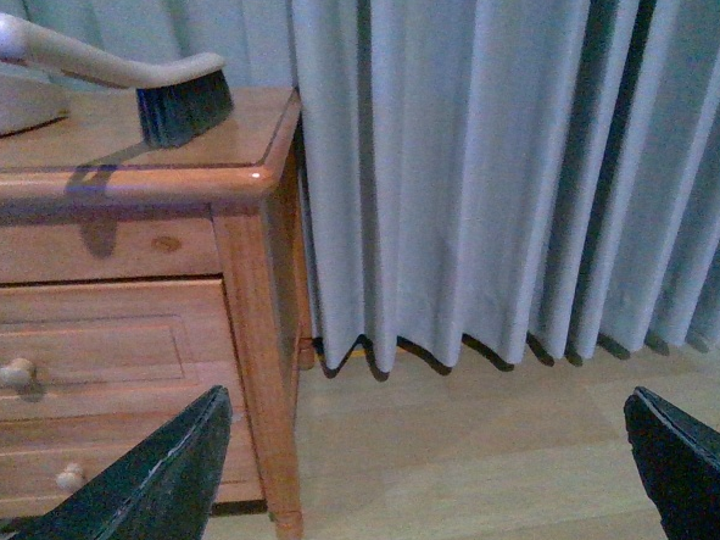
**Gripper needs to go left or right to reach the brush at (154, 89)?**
Left, that's it.

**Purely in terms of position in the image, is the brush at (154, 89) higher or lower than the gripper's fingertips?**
The brush at (154, 89) is higher in the image.

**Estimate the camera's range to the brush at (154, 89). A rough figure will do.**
Estimated at 42 cm.

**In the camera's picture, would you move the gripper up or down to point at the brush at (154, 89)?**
In the picture, up.

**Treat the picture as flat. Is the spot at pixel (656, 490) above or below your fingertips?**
In the picture, the spot at pixel (656, 490) is below the fingertips.

